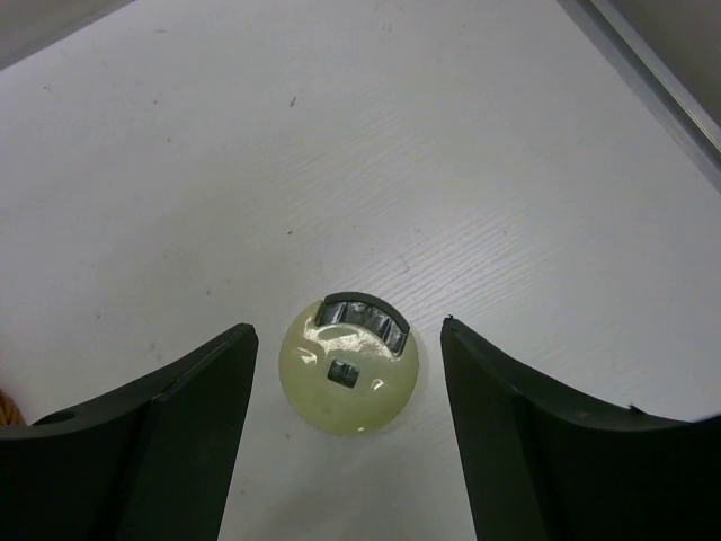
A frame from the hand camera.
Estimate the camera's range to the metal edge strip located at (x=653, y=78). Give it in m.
0.282 meters
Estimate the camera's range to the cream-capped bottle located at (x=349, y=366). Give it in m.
0.145 meters
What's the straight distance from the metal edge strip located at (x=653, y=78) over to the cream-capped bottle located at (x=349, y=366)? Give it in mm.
283 millimeters
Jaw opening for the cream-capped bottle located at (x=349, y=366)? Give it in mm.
46 millimeters
